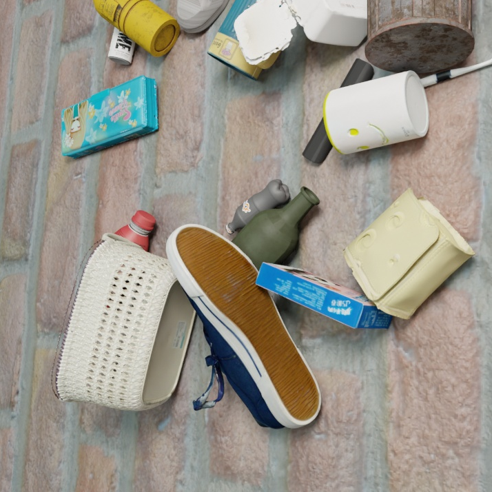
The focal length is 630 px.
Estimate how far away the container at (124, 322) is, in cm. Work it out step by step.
Edges: (138, 245), (98, 404)
Actual size across the view ≈ 23.8 cm
Size in the image = √((138 - 98)² + (404 - 245)²) = 164 px
Distance from the camera = focal length × actual size / size in the image = 630 × 23.8 / 164 = 91.4 cm
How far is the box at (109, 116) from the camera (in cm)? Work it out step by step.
Edges: (61, 133), (157, 100)
Actual size across the view ≈ 18.0 cm
Size in the image = √((157 - 61)² + (133 - 100)²) = 102 px
Distance from the camera = focal length × actual size / size in the image = 630 × 18.0 / 102 = 111.2 cm
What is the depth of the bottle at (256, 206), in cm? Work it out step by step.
Edges: (225, 226), (288, 189)
Actual size across the view ≈ 10.3 cm
Size in the image = √((288 - 225)² + (226 - 189)²) = 73 px
Distance from the camera = focal length × actual size / size in the image = 630 × 10.3 / 73 = 88.9 cm
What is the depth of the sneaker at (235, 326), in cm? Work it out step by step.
Edges: (185, 224), (294, 428)
Actual size across the view ≈ 29.9 cm
Size in the image = √((294 - 185)² + (428 - 224)²) = 231 px
Distance from the camera = focal length × actual size / size in the image = 630 × 29.9 / 231 = 81.5 cm
